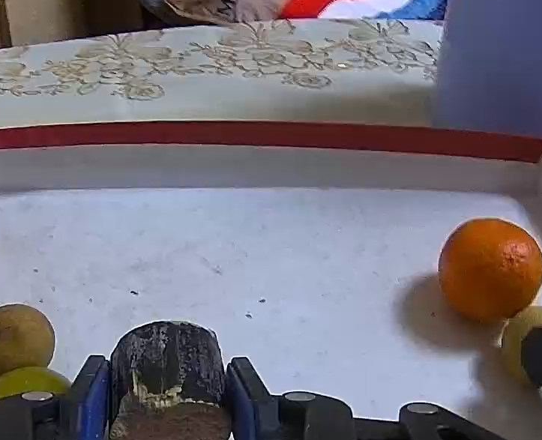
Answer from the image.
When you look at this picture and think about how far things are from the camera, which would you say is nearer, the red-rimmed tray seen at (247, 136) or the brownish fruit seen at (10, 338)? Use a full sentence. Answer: The red-rimmed tray seen at (247, 136) and the brownish fruit seen at (10, 338) differ in depth, and the closer of them is the brownish fruit.
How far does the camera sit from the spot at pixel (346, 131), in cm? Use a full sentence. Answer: The camera is separated from the spot at pixel (346, 131) by 27.4 centimeters.
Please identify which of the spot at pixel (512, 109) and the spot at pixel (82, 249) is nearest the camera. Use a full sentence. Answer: Measured from the camera, the closer of the spot at pixel (512, 109) and the spot at pixel (82, 249) is the spot at pixel (82, 249).
